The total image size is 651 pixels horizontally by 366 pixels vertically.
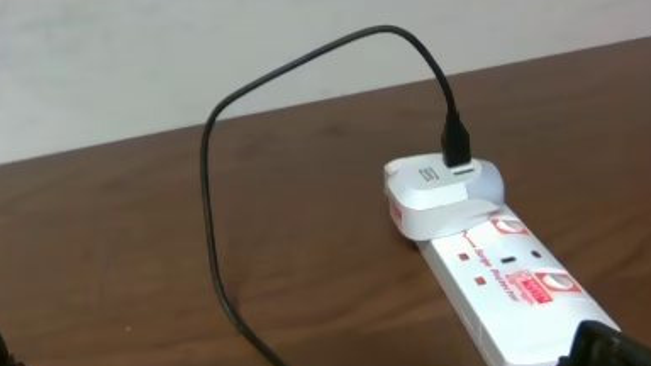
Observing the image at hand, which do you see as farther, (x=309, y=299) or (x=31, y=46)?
(x=31, y=46)

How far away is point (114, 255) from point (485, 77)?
0.42m

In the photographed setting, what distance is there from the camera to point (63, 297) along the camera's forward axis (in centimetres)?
37.8

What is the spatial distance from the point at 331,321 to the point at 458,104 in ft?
1.01

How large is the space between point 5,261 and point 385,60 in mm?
419

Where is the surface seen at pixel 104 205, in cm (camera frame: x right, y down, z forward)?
(-20.0, 2.1, 48.0)

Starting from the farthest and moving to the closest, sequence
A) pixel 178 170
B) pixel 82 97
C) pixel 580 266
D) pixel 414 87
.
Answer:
1. pixel 414 87
2. pixel 82 97
3. pixel 178 170
4. pixel 580 266

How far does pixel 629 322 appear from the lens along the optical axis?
31.0 centimetres

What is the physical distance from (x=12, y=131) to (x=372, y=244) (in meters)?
0.42

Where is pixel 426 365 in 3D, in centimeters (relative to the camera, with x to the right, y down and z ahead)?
(5.3, 9.7, 29.8)

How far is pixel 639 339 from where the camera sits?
0.30 m

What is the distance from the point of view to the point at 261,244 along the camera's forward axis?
404 millimetres

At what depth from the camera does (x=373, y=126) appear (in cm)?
54.3

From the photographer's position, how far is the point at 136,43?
21.41 inches

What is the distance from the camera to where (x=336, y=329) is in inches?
12.86

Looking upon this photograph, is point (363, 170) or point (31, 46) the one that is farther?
point (31, 46)

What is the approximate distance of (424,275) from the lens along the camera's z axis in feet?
1.17

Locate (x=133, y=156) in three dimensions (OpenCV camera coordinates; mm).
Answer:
(-200, -27, 556)

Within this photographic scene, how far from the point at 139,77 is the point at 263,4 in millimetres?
150

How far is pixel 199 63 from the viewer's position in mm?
567

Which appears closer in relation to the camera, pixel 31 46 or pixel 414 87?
pixel 31 46

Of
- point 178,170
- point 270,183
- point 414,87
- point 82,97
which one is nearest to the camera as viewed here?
point 270,183

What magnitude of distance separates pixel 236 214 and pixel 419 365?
201mm
